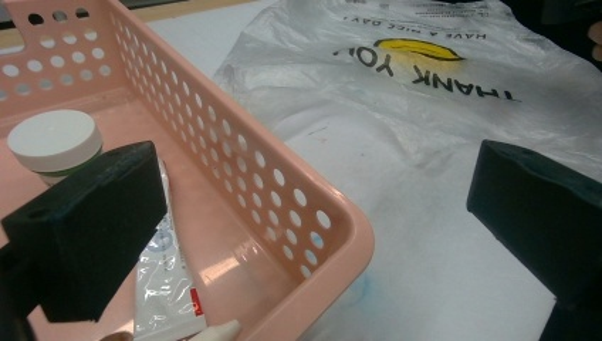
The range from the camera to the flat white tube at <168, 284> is 0.164 m.
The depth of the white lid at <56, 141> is 0.165 m.
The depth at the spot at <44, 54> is 0.237 m.
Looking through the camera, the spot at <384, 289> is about 0.188 m away.
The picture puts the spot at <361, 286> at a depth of 0.188 m.
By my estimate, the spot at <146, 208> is 0.075 m from the camera.
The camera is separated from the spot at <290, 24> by 0.422 m.
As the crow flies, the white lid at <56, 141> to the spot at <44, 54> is 0.123 m.
